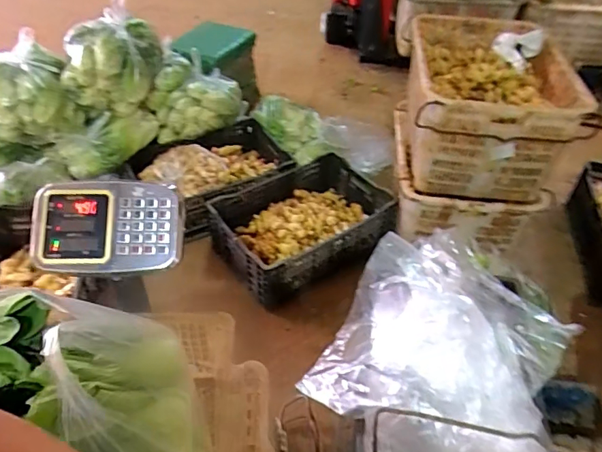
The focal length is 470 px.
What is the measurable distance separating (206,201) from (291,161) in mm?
393

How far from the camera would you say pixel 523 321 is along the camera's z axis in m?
1.142

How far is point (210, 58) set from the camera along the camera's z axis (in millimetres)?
2341

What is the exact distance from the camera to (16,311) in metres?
0.625

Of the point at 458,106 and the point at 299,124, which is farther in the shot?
the point at 299,124

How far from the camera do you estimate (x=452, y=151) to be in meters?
1.407

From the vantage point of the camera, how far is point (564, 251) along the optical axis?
1.805m

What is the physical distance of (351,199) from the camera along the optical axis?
1.921m

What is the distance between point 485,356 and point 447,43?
3.954 feet

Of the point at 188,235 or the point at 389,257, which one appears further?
the point at 188,235

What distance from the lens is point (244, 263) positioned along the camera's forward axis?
1.563 metres

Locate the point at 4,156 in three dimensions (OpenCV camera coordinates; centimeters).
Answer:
(-105.2, -24.8, 167.7)

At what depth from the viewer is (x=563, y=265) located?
177.1 centimetres

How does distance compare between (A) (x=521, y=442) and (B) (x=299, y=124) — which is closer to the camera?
(A) (x=521, y=442)

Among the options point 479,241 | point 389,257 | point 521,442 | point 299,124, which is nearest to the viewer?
point 521,442

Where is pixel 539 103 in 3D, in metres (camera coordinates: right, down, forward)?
(0.710, -0.365, 1.406)

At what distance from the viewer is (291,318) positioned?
5.238 ft

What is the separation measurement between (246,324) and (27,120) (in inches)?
41.41

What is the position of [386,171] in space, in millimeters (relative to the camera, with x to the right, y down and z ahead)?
(385, -247, 2132)

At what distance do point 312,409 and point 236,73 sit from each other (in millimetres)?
1850

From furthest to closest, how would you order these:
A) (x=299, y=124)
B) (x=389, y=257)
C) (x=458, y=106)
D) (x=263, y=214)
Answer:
(x=299, y=124), (x=263, y=214), (x=458, y=106), (x=389, y=257)

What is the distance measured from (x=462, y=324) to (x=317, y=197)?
3.255ft

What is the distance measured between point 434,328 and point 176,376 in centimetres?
60.9
